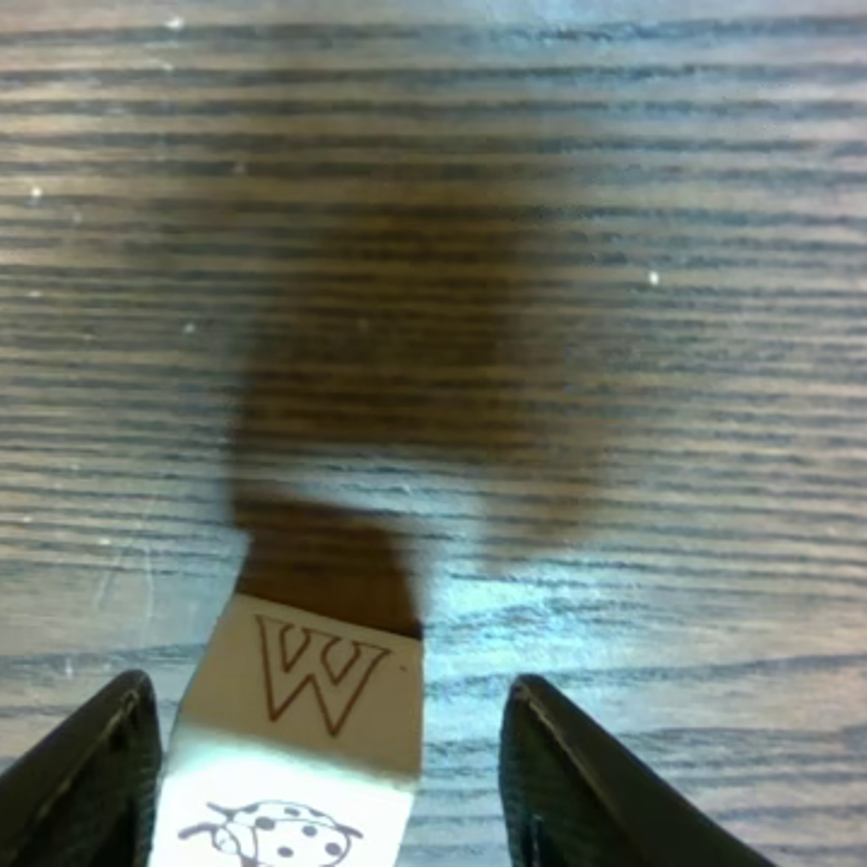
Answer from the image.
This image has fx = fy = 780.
Query: What is the separation between the fingertips and the dark drawing at (275,832)?
Result: Something like 1.4 centimetres.
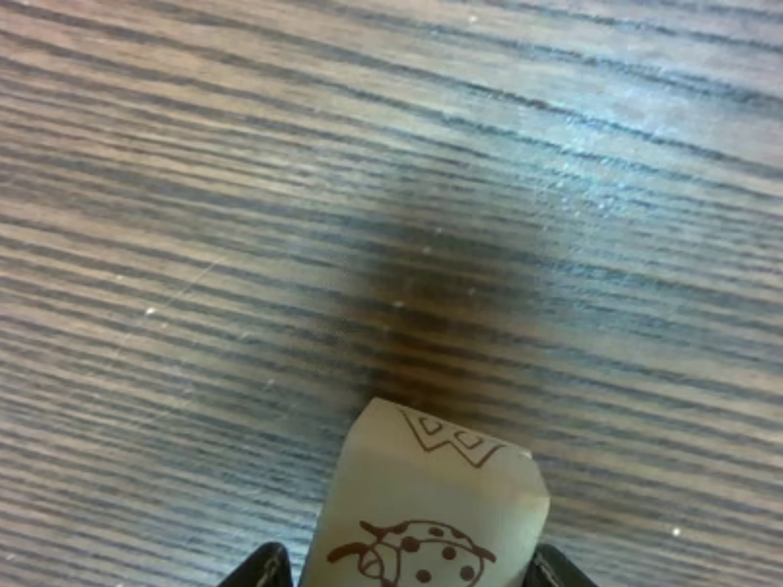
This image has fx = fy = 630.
Query: What is the separation between the fingertips and the block?
Result: Something like 1.4 centimetres.
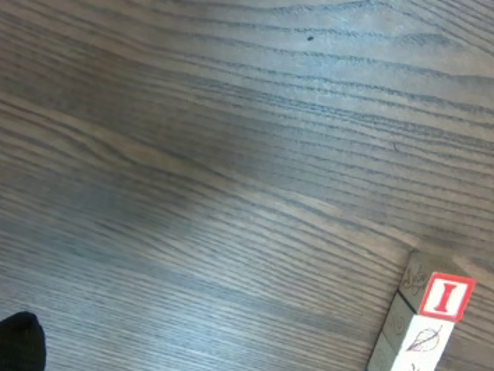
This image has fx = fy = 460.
Query: What is the separation between the fingertips and the red-bordered block at (448,290)?
Result: Something like 21.1 centimetres.
